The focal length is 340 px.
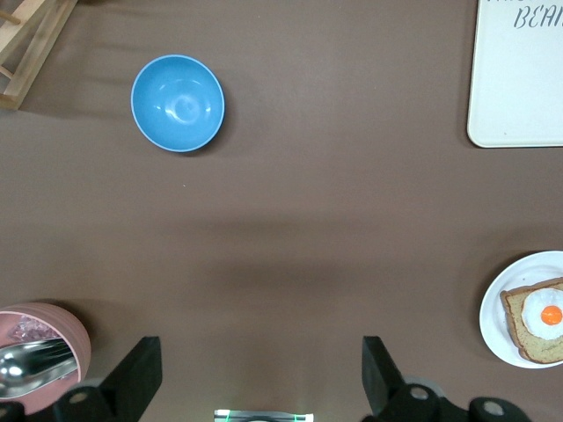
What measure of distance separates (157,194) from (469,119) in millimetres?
527

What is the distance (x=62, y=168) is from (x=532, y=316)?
0.821 metres

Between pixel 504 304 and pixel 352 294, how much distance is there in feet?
0.874

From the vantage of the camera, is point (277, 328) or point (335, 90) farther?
point (277, 328)

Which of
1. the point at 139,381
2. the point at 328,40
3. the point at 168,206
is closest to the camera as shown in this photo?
the point at 139,381

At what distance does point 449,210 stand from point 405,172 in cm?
10.4

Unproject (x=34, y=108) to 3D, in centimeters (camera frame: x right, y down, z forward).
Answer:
(-40.0, -17.0, 54.1)

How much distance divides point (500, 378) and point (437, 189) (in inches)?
15.68

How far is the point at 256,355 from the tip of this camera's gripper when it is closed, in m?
0.513

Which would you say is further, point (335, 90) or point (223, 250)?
point (223, 250)

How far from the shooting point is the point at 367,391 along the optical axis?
142mm

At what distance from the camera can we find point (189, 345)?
24.80 inches

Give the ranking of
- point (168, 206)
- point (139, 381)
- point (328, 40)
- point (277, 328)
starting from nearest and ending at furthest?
1. point (139, 381)
2. point (328, 40)
3. point (168, 206)
4. point (277, 328)

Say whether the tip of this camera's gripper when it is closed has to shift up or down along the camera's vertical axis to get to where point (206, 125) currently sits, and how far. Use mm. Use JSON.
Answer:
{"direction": "up", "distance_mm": 203}

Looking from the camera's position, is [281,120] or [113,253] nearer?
[281,120]

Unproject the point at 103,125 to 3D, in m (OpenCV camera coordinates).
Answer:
(-0.292, -0.145, 0.547)

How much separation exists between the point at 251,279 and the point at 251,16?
1.395ft

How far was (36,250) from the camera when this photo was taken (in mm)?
590

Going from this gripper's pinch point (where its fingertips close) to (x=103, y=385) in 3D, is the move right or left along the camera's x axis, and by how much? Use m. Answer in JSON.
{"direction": "left", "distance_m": 0.052}

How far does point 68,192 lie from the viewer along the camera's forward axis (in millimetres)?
569

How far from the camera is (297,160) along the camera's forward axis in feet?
1.837

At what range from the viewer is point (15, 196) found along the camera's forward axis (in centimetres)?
57.0

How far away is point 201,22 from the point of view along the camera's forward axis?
0.516 m

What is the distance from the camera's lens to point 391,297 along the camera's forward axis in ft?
2.008

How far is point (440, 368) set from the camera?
0.644 m

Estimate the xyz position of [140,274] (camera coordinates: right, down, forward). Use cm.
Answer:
(-25.4, 10.6, 60.0)

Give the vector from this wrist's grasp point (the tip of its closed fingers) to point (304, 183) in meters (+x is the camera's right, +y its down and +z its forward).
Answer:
(0.045, -0.115, 0.404)
